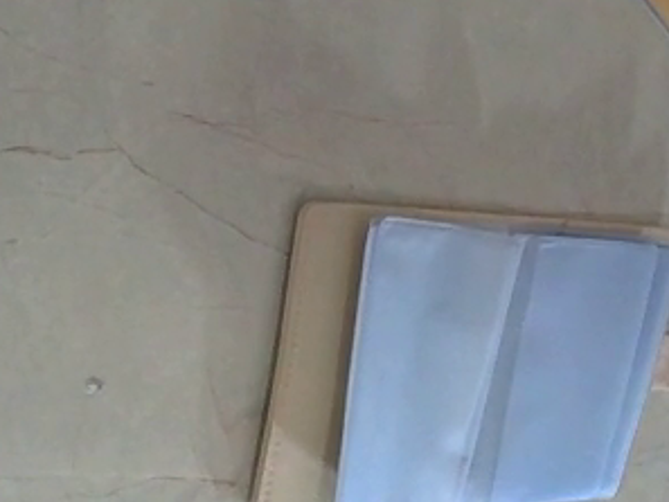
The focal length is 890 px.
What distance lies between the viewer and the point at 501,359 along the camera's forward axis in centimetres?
28.6

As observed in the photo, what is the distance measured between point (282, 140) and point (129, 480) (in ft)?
0.326

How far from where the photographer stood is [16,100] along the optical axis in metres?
0.197

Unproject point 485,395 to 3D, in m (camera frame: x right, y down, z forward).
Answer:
(0.048, 0.046, 0.287)

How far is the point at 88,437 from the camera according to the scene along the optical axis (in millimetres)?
229

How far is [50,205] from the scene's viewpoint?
0.681ft

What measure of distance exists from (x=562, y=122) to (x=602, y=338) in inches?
3.03

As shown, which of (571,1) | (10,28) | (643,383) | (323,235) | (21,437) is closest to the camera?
(10,28)

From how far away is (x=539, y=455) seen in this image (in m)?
0.306

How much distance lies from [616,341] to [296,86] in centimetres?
15.2

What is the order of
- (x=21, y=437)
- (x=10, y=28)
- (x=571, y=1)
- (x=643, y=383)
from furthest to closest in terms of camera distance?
(x=643, y=383) → (x=571, y=1) → (x=21, y=437) → (x=10, y=28)

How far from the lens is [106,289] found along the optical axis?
0.220 meters

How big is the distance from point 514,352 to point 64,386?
5.57 inches

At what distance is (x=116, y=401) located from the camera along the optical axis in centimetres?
23.0

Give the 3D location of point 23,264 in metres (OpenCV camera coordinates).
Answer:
(-0.074, 0.003, 0.208)

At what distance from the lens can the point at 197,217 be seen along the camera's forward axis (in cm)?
22.8

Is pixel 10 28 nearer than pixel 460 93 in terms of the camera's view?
Yes

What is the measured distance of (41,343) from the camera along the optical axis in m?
0.216

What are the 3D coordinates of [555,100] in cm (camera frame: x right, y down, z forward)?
(7.0, -4.8, 28.1)

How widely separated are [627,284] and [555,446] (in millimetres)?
61

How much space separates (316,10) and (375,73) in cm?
2.6

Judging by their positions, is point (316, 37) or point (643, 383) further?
point (643, 383)

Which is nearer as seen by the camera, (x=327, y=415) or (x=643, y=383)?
(x=327, y=415)
